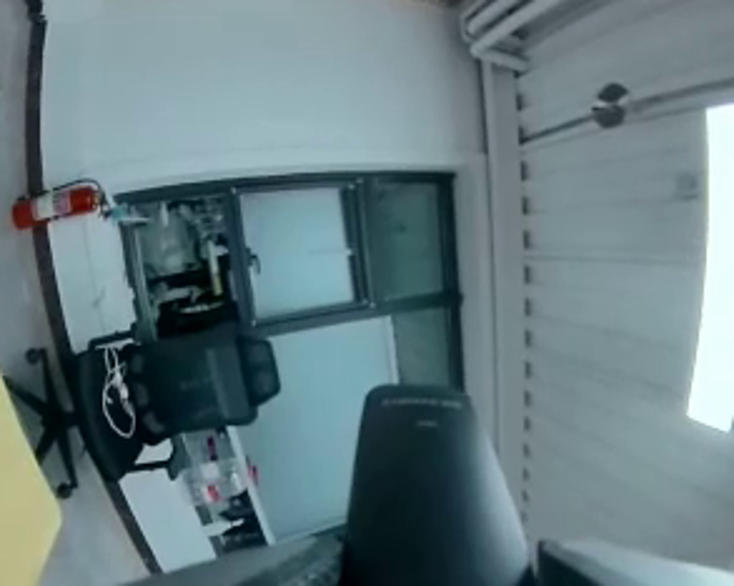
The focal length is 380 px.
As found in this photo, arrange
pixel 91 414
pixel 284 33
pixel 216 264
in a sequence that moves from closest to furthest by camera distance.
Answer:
pixel 91 414
pixel 284 33
pixel 216 264

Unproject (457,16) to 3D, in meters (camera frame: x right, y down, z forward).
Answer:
(0.557, -1.983, 2.381)

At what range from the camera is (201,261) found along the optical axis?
2.393 m

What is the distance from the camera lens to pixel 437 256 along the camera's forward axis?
2.873m

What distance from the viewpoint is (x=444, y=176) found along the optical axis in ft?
9.203

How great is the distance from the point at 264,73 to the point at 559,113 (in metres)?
1.753

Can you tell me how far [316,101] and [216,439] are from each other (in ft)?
7.302

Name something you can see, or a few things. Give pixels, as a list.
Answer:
- black handset (432, 562)

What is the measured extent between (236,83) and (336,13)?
2.489 feet

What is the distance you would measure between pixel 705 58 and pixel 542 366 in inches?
83.31

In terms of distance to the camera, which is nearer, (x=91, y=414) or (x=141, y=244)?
(x=91, y=414)

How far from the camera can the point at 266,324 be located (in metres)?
2.421

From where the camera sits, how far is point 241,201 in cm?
238.9

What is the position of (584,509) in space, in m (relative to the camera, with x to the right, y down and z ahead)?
(1.521, 1.515, 2.082)

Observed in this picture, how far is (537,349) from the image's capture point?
252.0 centimetres

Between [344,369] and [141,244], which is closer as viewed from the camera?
[141,244]

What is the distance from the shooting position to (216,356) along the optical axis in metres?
1.838

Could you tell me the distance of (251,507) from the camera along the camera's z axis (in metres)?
2.449
